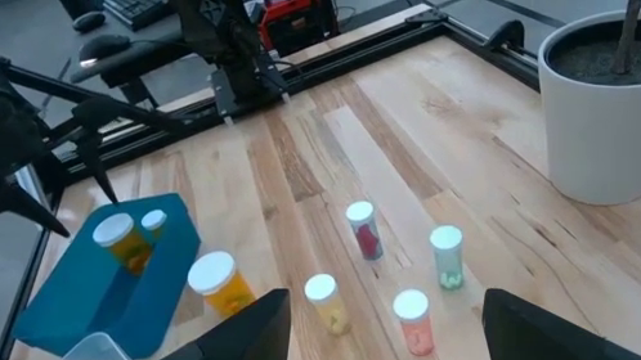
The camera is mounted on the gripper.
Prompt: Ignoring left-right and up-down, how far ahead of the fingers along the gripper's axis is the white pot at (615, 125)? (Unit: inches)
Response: 9.8 inches

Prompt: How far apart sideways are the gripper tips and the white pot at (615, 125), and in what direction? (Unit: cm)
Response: 20.3 centimetres right

